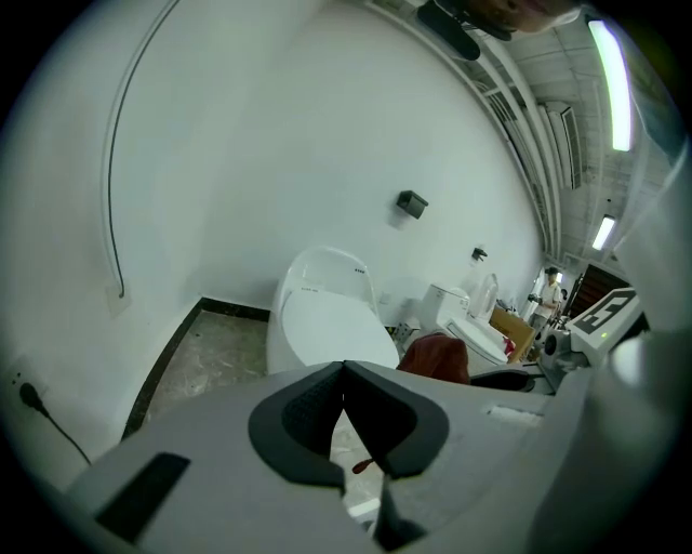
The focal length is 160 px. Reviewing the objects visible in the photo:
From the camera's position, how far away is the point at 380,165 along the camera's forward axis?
86.1 centimetres

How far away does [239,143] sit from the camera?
600 mm

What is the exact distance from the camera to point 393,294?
1269 millimetres

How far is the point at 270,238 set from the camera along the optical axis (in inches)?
33.41

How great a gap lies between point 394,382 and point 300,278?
0.585 m

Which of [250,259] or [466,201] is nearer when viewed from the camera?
[250,259]

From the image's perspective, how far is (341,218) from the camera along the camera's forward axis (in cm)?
92.6

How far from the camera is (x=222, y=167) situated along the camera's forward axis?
24.40 inches

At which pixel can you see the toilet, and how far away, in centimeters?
[323, 324], 45.8 centimeters

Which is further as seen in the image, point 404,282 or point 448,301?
point 404,282

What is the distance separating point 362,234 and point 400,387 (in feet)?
3.273

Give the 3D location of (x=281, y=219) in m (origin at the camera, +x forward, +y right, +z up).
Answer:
(0.828, -0.340, 0.325)

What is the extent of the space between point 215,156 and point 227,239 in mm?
450

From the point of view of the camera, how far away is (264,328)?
0.941 metres

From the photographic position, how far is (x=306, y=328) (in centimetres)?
41.8

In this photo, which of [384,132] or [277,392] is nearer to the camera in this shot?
[277,392]

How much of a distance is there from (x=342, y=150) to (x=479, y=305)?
1.917m

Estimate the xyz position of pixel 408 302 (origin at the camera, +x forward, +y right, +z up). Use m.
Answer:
(1.358, 0.557, -0.207)
